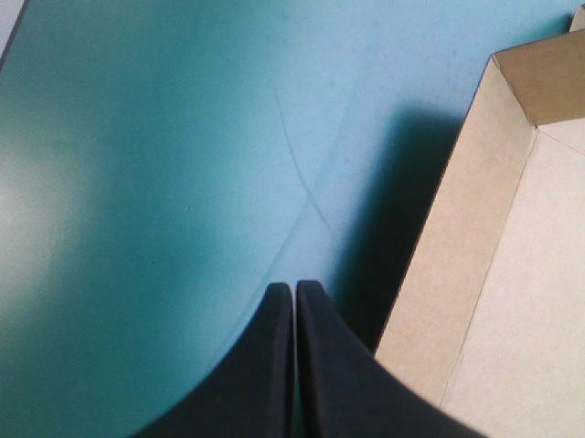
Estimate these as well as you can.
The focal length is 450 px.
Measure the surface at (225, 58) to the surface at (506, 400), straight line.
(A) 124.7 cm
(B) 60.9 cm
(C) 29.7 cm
C
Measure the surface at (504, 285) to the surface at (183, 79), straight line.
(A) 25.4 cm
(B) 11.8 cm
A
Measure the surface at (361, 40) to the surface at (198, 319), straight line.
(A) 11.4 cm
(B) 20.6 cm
B
